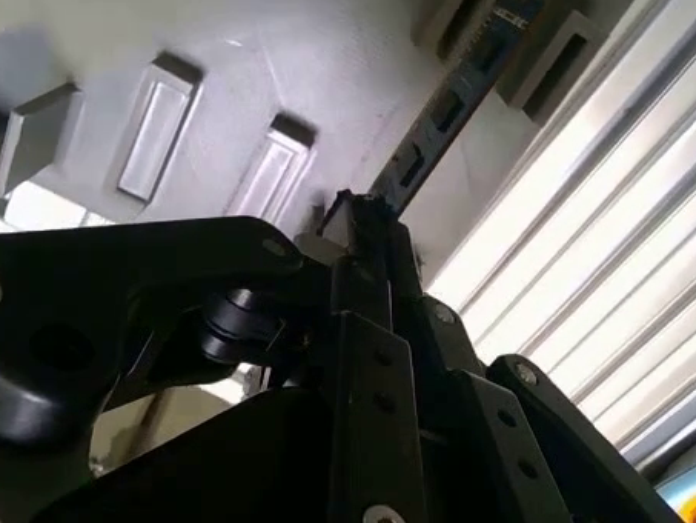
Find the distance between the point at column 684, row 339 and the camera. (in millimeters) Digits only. 278
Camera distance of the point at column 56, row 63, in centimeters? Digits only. 22.4
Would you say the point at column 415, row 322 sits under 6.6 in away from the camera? Yes.
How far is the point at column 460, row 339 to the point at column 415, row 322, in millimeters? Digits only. 9
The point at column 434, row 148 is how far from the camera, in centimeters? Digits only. 14.8
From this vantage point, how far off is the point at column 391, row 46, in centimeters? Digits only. 21.6
